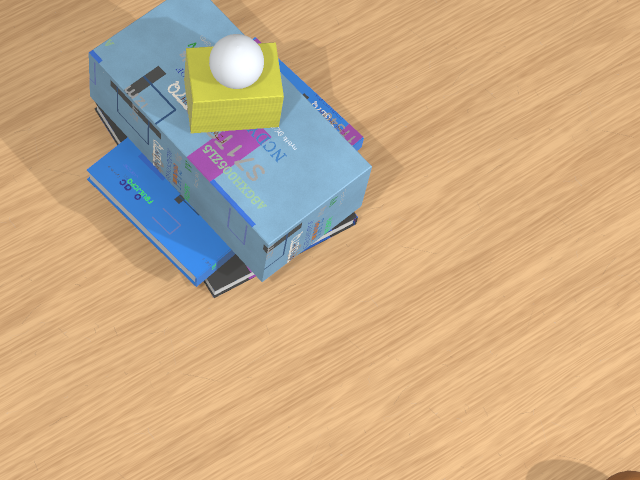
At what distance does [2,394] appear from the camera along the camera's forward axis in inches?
56.84

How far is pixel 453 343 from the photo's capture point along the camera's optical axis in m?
1.503

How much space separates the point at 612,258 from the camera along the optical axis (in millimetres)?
1553

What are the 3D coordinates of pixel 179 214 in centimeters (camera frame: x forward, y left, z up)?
(149.2, 11.8, 2.1)

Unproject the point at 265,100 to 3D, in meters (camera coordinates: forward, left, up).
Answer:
(1.409, 0.043, 0.111)

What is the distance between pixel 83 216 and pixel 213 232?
0.387ft

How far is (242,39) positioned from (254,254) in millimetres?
181

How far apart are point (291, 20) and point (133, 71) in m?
0.216

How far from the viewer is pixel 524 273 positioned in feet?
5.047

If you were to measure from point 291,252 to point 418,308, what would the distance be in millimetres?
126

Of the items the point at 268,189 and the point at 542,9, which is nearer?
the point at 268,189

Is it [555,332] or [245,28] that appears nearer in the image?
[555,332]

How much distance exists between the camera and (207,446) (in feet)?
4.732

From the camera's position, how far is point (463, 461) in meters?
1.459

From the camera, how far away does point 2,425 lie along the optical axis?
1433 mm

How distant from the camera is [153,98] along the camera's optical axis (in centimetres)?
145.2
